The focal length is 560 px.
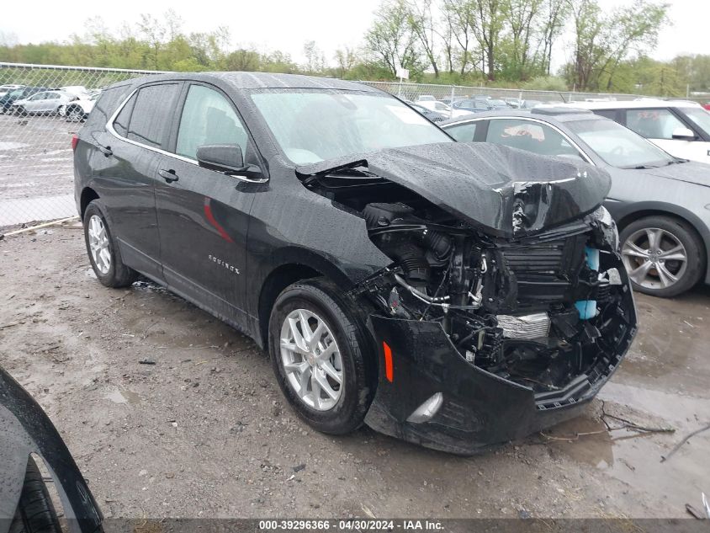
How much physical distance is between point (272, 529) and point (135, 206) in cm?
268

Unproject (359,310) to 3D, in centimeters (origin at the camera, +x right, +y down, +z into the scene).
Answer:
(2, 21, 264)

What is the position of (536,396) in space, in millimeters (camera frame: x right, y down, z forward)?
(866, 619, 2669)

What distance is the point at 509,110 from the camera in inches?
246

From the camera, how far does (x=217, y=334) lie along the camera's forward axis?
13.6 ft

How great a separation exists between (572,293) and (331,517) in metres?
1.66

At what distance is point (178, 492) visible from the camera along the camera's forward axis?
8.35 feet

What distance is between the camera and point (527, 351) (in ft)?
9.12

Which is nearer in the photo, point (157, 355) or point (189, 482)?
point (189, 482)

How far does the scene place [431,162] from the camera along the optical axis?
9.26ft

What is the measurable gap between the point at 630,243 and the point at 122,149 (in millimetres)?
4536

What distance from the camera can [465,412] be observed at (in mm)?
2422

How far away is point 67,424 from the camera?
303cm

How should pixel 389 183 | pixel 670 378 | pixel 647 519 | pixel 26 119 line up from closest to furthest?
pixel 647 519, pixel 389 183, pixel 670 378, pixel 26 119

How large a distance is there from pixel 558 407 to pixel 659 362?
1.80 m

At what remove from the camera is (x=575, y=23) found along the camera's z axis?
171ft

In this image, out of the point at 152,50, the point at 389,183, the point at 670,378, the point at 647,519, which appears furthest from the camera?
the point at 152,50

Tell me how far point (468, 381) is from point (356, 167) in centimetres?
120

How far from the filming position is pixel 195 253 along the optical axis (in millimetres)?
3606

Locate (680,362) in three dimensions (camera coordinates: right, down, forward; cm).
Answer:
(232, 68, 398)

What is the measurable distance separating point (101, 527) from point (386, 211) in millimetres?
1781

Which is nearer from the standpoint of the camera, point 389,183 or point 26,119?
point 389,183

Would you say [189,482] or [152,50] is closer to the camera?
[189,482]
